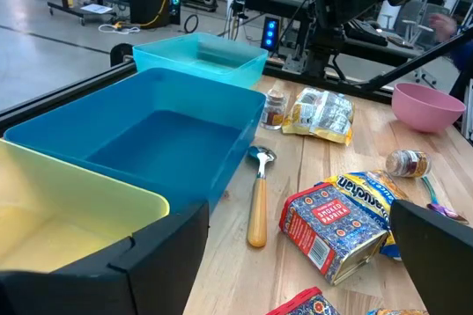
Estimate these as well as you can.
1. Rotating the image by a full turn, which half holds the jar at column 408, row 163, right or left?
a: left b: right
b
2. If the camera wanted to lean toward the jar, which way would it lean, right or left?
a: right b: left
a
